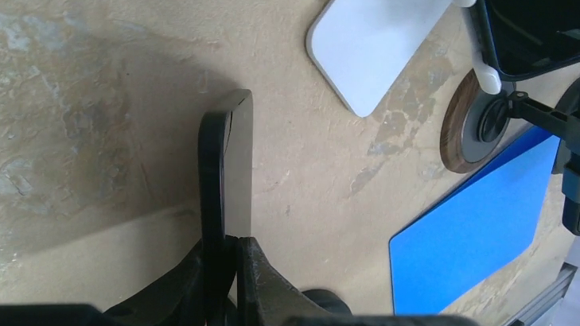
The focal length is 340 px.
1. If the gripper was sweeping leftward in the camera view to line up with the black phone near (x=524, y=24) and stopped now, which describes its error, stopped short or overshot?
Overshot
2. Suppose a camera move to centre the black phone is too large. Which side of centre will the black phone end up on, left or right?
Left
